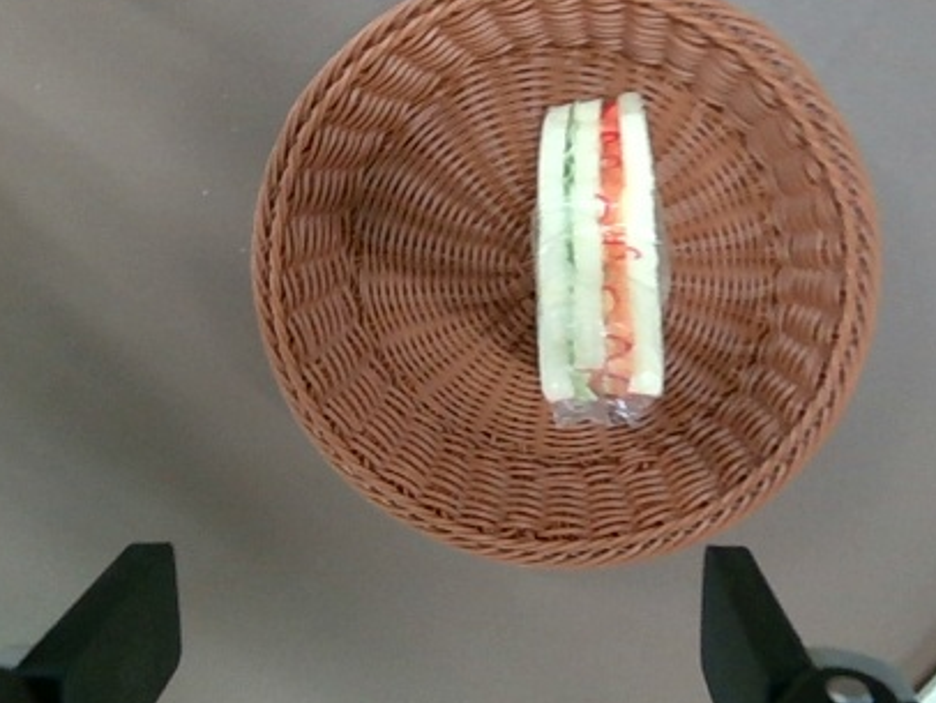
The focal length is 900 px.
- Which of these is nearer to the robot's fingertips: the basket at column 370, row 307 or the sandwich?
- The sandwich
